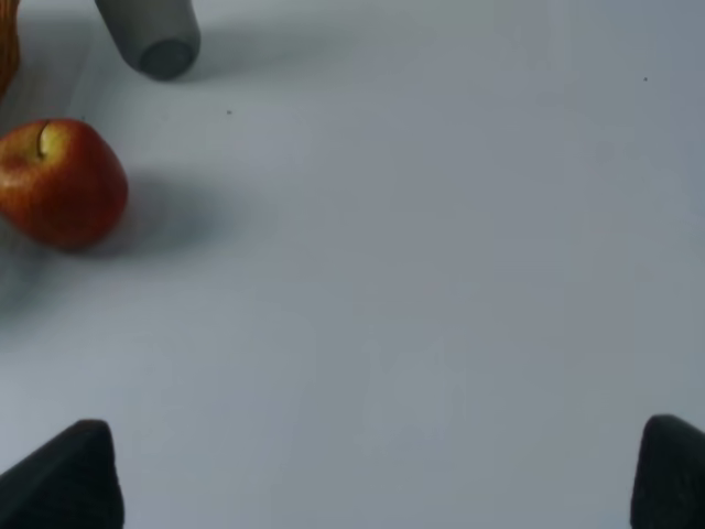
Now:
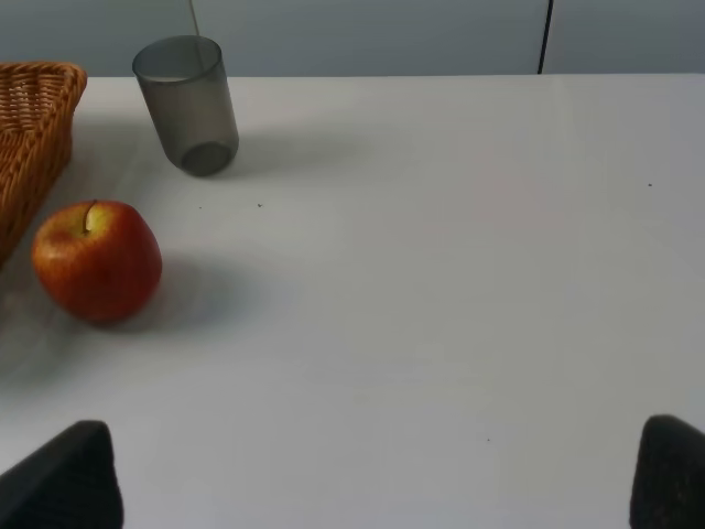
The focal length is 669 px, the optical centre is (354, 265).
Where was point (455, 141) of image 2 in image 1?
[436, 32]
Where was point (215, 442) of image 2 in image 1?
[195, 370]
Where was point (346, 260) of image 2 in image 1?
[322, 173]
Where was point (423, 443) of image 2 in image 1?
[404, 365]
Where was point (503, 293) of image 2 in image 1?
[486, 205]
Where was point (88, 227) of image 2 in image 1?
[43, 150]
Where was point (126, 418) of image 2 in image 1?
[103, 348]
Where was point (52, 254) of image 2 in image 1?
[7, 182]
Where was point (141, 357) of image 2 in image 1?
[113, 284]
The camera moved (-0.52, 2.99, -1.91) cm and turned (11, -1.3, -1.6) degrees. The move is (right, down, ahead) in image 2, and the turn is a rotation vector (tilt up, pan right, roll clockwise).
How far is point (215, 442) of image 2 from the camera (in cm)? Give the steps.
Same point in image 1: (195, 370)
Lens distortion: small
Corrected for the turn = (195, 370) rotated by (-11, 1.3, 1.6) degrees = (199, 502)
Shift in y = 502 - 442 = 60 px
Pixels from centre = 502 - 265 = 237 px
Depth = (focal length * move down - pixels from centre * move ahead) / shift = (669 * 2.99 - 237 * (-1.91)) / 60 = (2000.31 - (-452.67)) / 60 = 2452.98 / 60 = 40.9 cm
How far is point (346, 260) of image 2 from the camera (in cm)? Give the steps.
Same point in image 1: (322, 173)
Lens distortion: small
Corrected for the turn = (322, 173) rotated by (-11, 1.3, 1.6) degrees = (338, 301)
Shift in y = 301 - 260 = 41 px
Pixels from centre = 301 - 265 = 36 px
Depth = (focal length * move down - pixels from centre * move ahead) / shift = (669 * 2.99 - 36 * (-1.91)) / 41 = (2000.31 - (-68.76)) / 41 = 2069.07 / 41 = 50.5 cm
